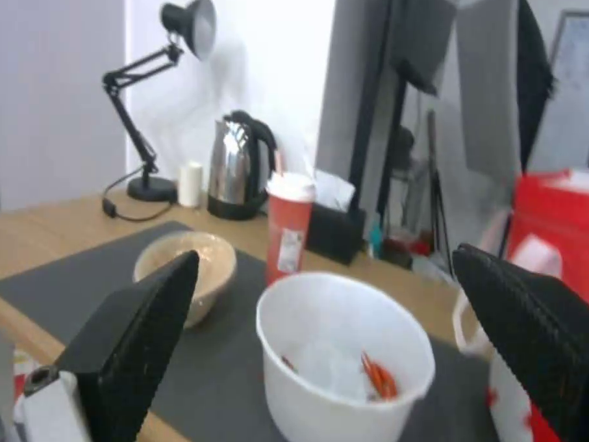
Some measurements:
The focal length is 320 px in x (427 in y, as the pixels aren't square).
At what distance from the camera does the point at <544, 152> appear? No need to be exact.
230 cm
distance camera the point at <466, 187>
No need to be exact.
304 cm
how far away is the red lidded cup from the camera in this shot
No need to be exact.
55 cm
Where in the image can you see a wide white bowl?
<345, 360>
